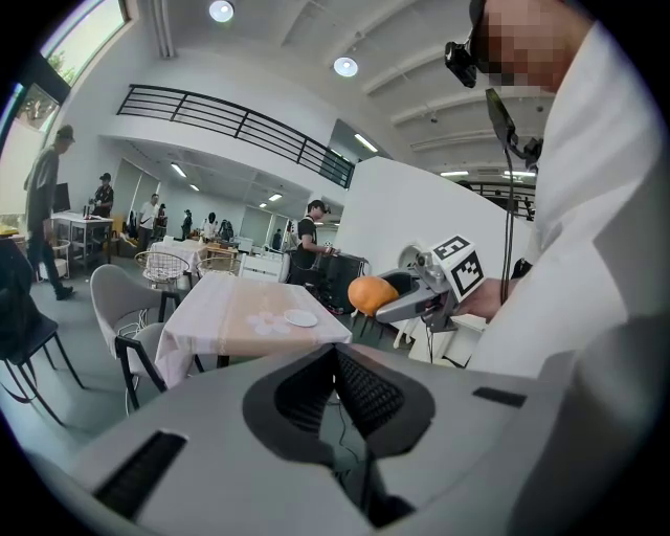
| food position in the image | (369, 294) |
| pixel of the plate | (300, 319) |
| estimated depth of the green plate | not visible |
| depth at the spot at (246, 139) | 251 centimetres |
